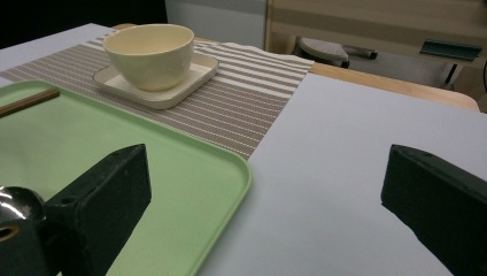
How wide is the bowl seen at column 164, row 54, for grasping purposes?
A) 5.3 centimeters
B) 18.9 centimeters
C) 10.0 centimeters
C
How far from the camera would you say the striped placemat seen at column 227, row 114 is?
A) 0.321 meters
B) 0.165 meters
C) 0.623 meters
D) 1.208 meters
A
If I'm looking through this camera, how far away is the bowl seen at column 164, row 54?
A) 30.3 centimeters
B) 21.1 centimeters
A
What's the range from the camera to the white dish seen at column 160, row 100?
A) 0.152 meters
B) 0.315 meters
B
